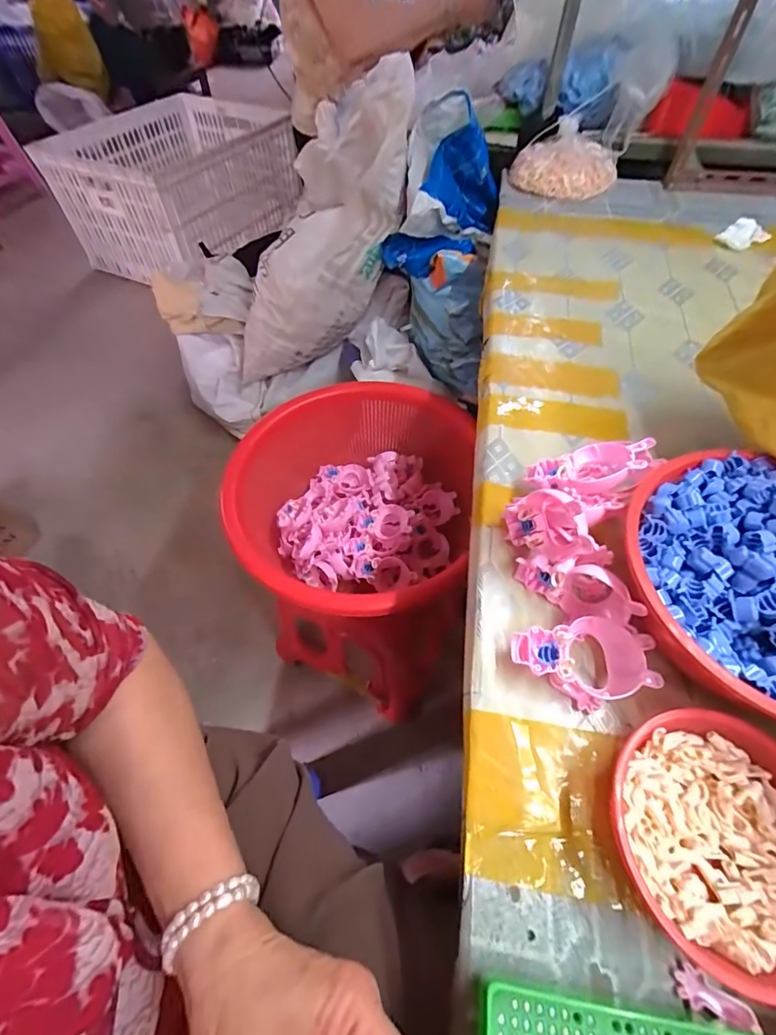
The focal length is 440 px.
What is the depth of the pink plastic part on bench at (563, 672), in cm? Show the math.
Edge pixels: (510, 648), (653, 648)
True span ≈ 11.2 cm
Apparent span = 653 - 510 = 143 px
Distance from the camera = focal length · true span / apparent span = 440 · 11.2 / 143 = 34.5 cm
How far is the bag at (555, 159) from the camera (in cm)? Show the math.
Edge pixels: (508, 170), (617, 170)
True span ≈ 21.3 cm
Apparent span = 617 - 508 = 109 px
Distance from the camera = focal length · true span / apparent span = 440 · 21.3 / 109 = 86.0 cm
